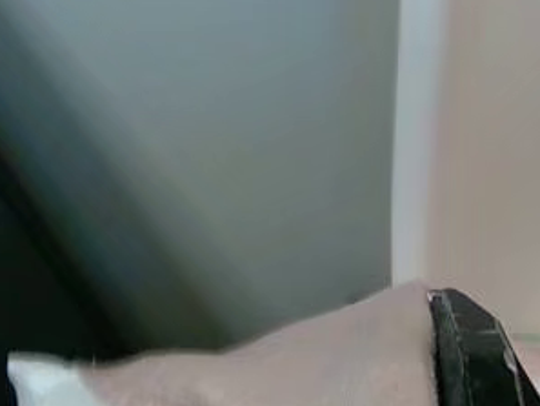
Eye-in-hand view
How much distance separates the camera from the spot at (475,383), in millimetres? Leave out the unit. 72
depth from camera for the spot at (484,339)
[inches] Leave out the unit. 3.2
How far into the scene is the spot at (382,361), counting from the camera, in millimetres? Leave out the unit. 80
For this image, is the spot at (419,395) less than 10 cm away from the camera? yes
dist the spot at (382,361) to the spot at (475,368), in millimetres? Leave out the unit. 11
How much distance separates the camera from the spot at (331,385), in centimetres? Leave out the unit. 7.9
